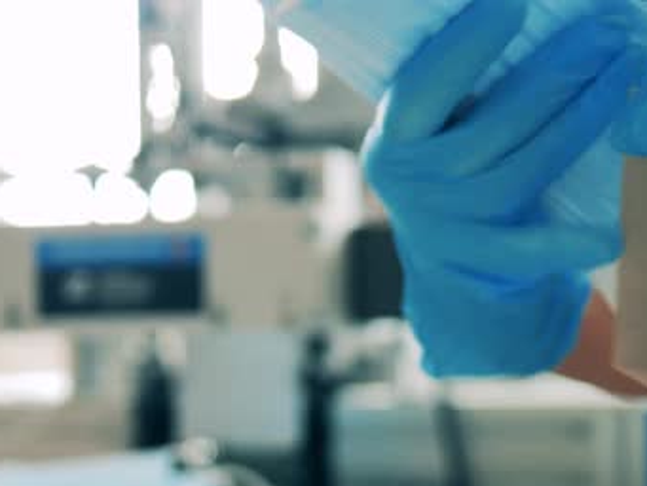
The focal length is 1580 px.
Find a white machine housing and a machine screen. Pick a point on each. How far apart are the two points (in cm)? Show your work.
White machine housing: at (129, 276), depth ≈ 192.0 cm
Machine screen: at (122, 276), depth ≈ 192.2 cm
Difference across the image ≈ 0.9 cm
Depth difference = 192.2 - 192.0 = 0.2 cm
Distance = sqrt(difference across the image^2 + depth difference^2) = sqrt(0.9^2 + 0.2^2) = 0.9 cm
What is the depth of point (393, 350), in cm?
224.8
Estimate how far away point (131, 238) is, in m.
1.900
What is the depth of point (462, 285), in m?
1.317
